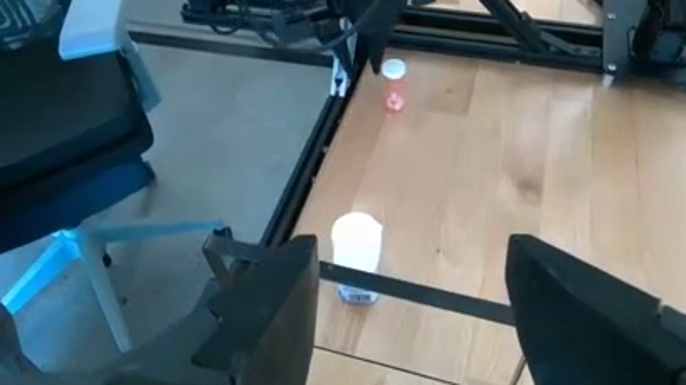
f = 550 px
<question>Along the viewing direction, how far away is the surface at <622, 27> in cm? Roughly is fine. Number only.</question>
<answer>65</answer>
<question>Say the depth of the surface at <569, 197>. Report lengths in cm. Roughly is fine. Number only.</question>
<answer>54</answer>
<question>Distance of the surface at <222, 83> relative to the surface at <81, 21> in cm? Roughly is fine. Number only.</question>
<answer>106</answer>
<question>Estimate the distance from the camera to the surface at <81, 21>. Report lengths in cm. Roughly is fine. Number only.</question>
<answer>89</answer>
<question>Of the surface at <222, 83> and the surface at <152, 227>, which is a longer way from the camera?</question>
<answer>surface at <222, 83></answer>
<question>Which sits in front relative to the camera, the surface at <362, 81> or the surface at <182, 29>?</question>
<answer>surface at <362, 81></answer>
